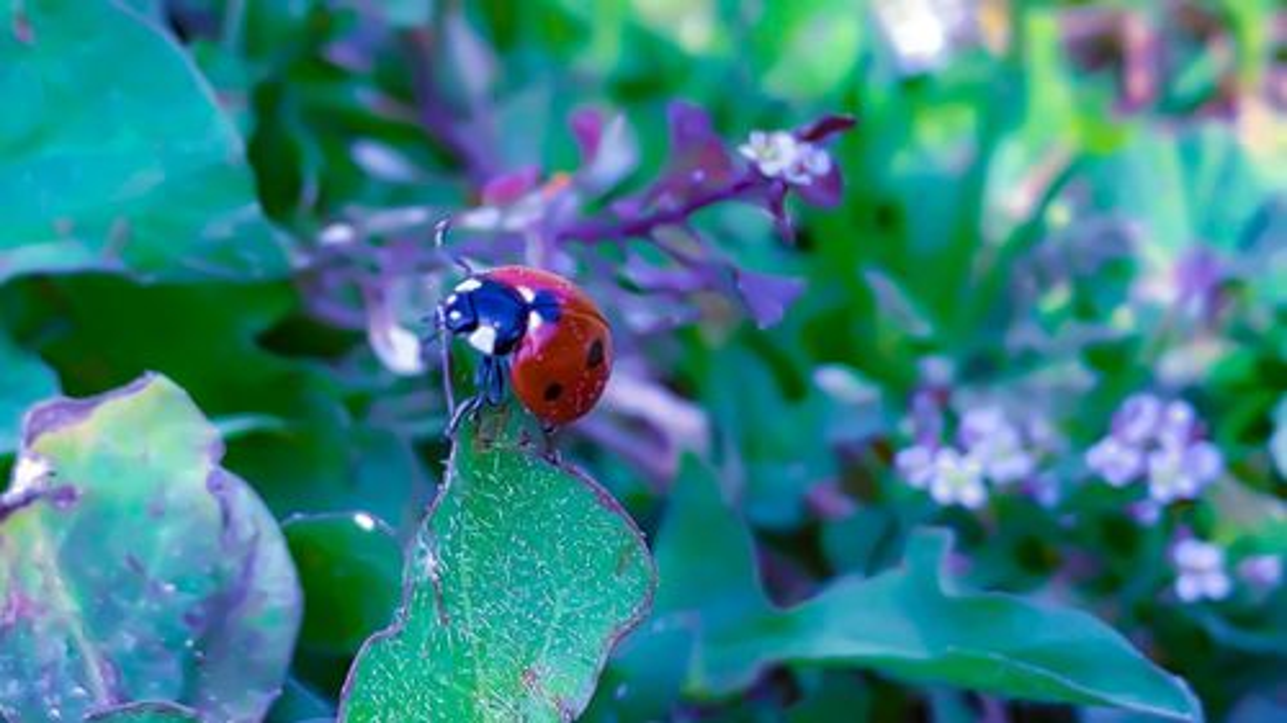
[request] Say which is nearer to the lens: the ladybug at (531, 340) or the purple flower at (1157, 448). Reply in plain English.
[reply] In the comparison between the ladybug at (531, 340) and the purple flower at (1157, 448), the closer to the camera is the ladybug.
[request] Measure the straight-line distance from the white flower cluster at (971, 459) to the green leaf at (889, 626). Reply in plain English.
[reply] A string stretched from the white flower cluster at (971, 459) to the green leaf at (889, 626) would measure 1.5 centimetres.
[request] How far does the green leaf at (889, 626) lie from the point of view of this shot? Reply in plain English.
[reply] From the viewpoint of this photo, the green leaf at (889, 626) is 12.7 centimetres away.
